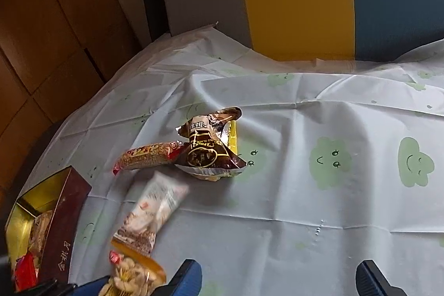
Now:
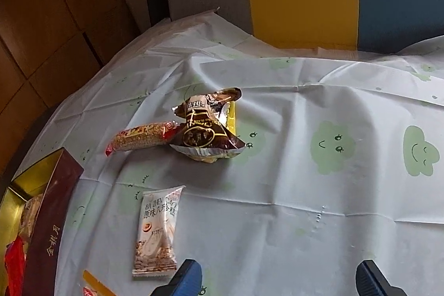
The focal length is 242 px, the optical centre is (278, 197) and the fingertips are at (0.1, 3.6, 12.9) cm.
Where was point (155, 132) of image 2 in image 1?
[160, 152]
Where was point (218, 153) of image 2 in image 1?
[221, 172]
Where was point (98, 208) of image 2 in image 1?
[108, 225]
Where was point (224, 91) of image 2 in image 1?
[225, 110]
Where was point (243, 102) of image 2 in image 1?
[243, 121]
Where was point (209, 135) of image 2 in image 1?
[212, 156]
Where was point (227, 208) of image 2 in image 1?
[231, 224]
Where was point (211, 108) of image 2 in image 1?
[213, 128]
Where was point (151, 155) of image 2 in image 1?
[157, 174]
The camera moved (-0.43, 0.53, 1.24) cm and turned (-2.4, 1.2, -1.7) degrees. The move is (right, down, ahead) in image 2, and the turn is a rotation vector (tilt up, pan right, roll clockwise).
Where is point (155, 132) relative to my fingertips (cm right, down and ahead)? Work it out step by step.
Same point in image 1: (160, 152)
Lens distortion: too large to triangulate
Depth ≈ 23.7 cm
Right of the camera ≈ -13.7 cm
Down from the camera ≈ -7.1 cm
From the fingertips = (right, down, depth) - fingertips = (-13.7, -7.1, 23.7) - (0.1, 3.6, 12.9) = (-13.8, -10.7, 10.8) cm
Would the fingertips close on that exact spot? no
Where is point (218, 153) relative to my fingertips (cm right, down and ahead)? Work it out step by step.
Same point in image 1: (221, 172)
Lens distortion: small
Corrected for the turn = (221, 172) rotated by (2.4, -1.2, 1.7) degrees = (216, 160)
Parallax in y = 160 - 153 = 7 px, too small to triangulate
Depth ≈ 21.2 cm
Right of the camera ≈ -5.5 cm
Down from the camera ≈ -4.0 cm
From the fingertips = (right, down, depth) - fingertips = (-5.5, -4.0, 21.2) - (0.1, 3.6, 12.9) = (-5.6, -7.6, 8.3) cm
Would the fingertips close on that exact spot? no
